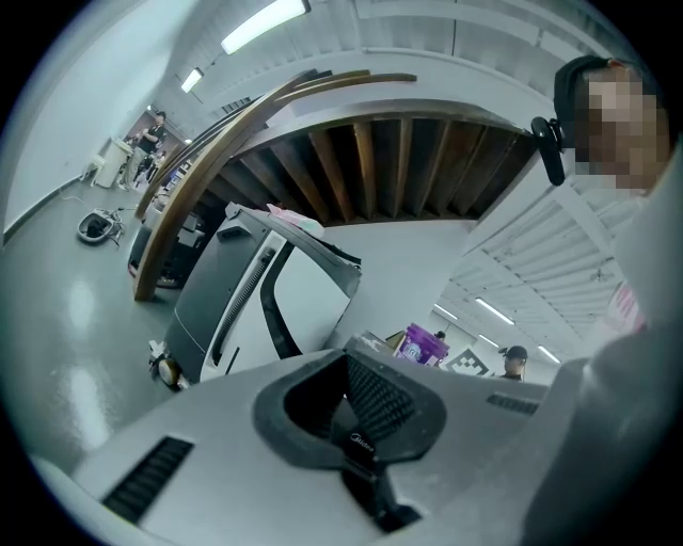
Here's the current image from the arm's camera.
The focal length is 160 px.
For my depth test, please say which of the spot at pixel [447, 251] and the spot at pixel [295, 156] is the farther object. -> Of the spot at pixel [447, 251] and the spot at pixel [295, 156], the more remote from the camera is the spot at pixel [447, 251].
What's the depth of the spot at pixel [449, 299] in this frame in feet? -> The camera is separated from the spot at pixel [449, 299] by 13.7 feet.
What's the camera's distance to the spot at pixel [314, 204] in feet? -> Relative to the camera, the spot at pixel [314, 204] sits at a depth of 5.2 feet.
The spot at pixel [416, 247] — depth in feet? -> The distance between the lens and the spot at pixel [416, 247] is 5.7 feet.
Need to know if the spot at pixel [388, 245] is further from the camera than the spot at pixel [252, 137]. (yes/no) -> Yes
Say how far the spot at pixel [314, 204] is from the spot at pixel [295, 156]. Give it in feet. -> The spot at pixel [314, 204] and the spot at pixel [295, 156] are 1.9 feet apart.
